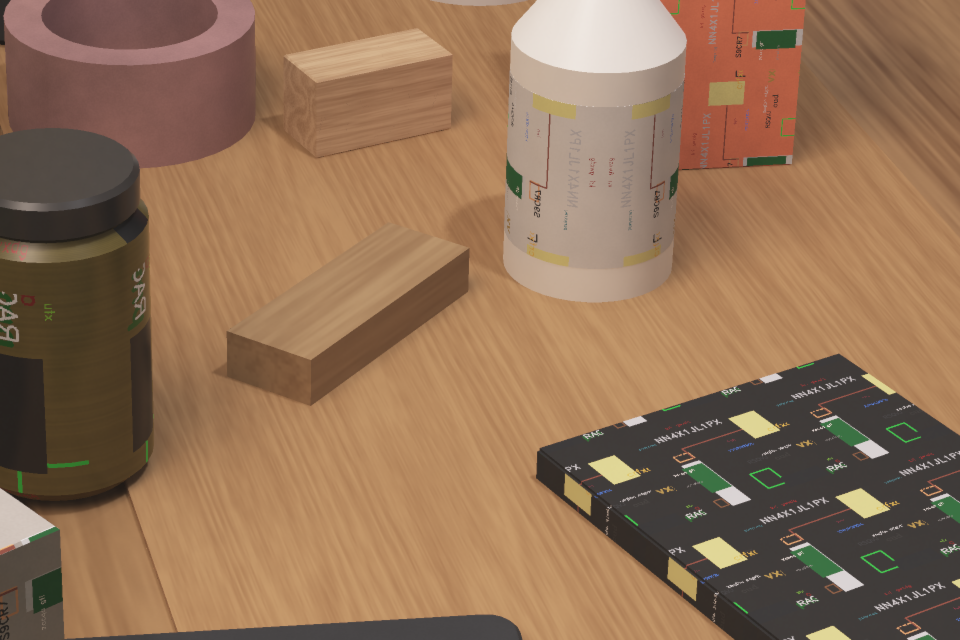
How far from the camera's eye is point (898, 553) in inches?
42.67

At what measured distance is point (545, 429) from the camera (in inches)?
46.20

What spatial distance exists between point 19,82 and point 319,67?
12.8 centimetres

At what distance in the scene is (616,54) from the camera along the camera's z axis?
121.4cm

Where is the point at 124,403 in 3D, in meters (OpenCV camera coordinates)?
(-0.124, 0.029, 1.109)

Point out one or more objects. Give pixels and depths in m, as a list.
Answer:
- jar (73,315): 1.080 m

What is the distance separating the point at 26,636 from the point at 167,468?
38.8cm

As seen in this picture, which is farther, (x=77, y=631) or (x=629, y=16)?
(x=629, y=16)

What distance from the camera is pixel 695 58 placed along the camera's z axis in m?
1.34

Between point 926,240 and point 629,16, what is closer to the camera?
point 629,16

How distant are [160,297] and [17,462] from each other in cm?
16.1

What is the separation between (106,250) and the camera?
3.531ft

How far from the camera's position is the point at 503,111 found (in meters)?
1.41

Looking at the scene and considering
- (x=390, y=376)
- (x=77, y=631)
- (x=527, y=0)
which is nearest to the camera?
(x=77, y=631)

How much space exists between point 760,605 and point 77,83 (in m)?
0.43

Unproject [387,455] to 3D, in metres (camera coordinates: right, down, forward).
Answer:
(-0.034, 0.049, 1.154)

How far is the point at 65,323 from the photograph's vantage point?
1081 mm

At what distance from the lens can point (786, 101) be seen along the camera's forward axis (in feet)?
4.46
